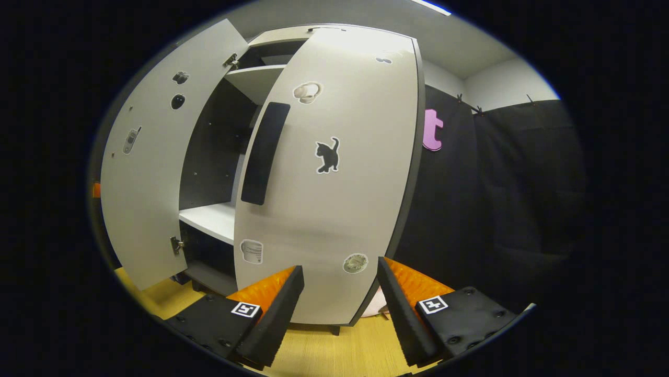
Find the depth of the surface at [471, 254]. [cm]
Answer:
70.2 cm.
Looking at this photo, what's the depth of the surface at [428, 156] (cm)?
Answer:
97.2 cm.
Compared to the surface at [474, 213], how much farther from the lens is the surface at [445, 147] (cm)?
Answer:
19.4 cm.
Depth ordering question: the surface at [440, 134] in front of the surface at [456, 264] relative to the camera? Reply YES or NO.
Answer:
NO.
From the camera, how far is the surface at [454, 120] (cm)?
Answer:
97.4 cm.
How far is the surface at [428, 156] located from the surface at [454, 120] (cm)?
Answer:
51.8 cm.
